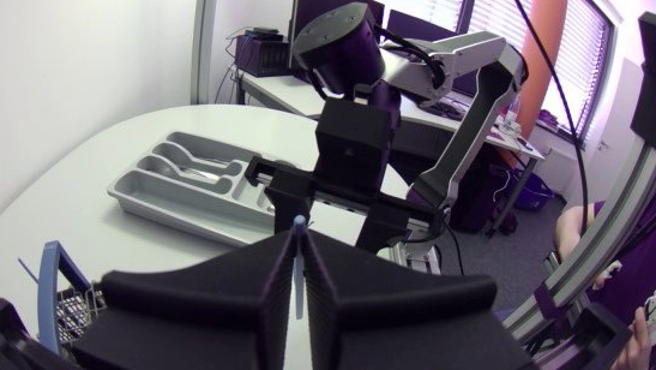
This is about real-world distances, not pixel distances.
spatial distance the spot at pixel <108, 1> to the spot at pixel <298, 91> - 93.1 centimetres
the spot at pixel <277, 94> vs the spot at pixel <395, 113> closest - The spot at pixel <395, 113>
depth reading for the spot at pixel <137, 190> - 48.1 centimetres
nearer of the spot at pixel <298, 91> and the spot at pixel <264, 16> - The spot at pixel <298, 91>
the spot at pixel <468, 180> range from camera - 175.9 centimetres
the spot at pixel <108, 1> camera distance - 47.2 centimetres
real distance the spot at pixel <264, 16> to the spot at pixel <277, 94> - 109.5 centimetres
